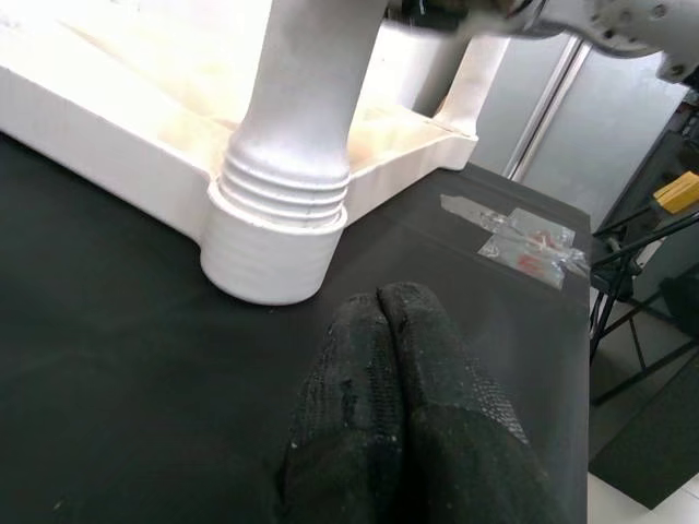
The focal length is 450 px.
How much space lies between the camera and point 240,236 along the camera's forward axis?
18.0cm

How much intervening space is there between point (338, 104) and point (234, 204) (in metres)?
0.057

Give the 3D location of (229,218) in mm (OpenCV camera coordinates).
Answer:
(-48, -16, 178)

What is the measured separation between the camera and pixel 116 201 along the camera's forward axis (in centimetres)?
22.7

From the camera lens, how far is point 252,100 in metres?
0.168

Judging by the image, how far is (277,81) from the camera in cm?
15.7

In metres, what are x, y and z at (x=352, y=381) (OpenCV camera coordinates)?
(0.000, 0.018, 0.063)

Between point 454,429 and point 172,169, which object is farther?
point 172,169

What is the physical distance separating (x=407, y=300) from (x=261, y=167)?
105 mm

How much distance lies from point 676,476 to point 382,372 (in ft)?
3.640

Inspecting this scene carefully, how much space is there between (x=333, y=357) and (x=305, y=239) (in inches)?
4.71

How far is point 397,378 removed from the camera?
0.065 meters

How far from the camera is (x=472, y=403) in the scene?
6.0cm

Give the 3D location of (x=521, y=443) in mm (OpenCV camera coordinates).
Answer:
(23, 26, 60)

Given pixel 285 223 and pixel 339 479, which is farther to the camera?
pixel 285 223

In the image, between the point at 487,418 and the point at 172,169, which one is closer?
the point at 487,418

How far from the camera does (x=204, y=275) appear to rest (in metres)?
0.202

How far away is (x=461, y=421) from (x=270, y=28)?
14.2 centimetres

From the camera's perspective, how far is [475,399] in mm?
61

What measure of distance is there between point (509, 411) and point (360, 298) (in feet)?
0.121

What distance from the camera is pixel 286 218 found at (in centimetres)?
17.9
